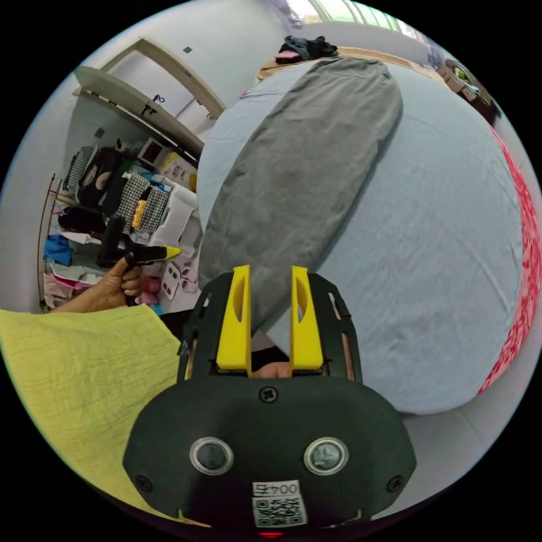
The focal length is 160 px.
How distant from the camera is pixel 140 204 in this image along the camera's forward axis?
1.119 metres

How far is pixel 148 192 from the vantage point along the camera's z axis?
3.891 ft

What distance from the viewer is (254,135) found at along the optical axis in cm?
32.6

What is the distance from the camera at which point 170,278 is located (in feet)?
6.637

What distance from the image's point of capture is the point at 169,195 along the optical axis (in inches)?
52.06

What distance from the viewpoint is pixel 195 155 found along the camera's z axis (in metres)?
1.683

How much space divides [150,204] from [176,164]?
29.47 inches

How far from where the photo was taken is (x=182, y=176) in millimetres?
1623

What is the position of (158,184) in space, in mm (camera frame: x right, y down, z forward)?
(-1178, -946, 1225)

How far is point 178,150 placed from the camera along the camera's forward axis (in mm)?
1555

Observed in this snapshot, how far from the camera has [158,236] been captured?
4.542ft

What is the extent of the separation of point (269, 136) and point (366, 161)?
0.810ft

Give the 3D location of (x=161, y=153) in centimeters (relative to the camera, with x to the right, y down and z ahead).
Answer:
(-142.0, -156.8, 135.2)

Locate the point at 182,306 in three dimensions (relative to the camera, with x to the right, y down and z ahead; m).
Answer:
(-1.236, 0.414, 1.938)
